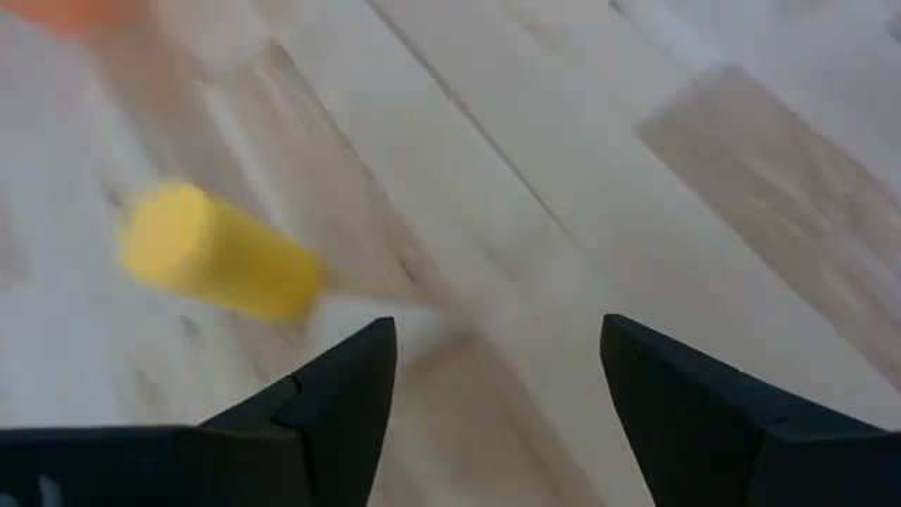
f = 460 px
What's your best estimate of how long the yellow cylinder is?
~0.063 meters

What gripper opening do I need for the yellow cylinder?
~0.028 meters

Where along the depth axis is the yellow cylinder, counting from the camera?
~0.118 meters

